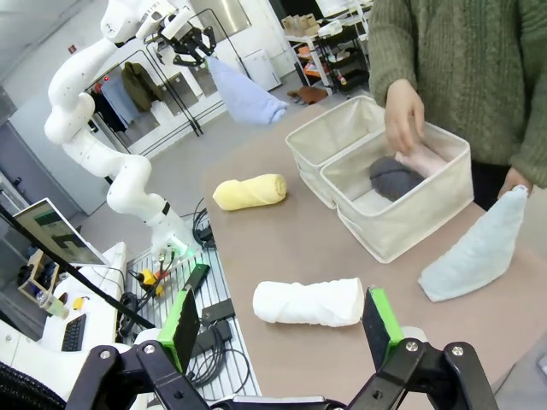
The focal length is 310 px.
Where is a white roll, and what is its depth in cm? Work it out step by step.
Position in the image: (310, 301)
Edge pixels: (307, 285), (309, 324)
Span in pixels = sqrt((309 - 307)**2 + (324 - 285)**2) = 39 px
True span ~ 7.4 cm
Depth = focal length * true span / span in pixels = 310 * 7.4 / 39 = 58.8 cm
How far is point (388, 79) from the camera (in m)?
0.564
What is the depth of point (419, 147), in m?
0.676
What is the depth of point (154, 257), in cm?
116.0
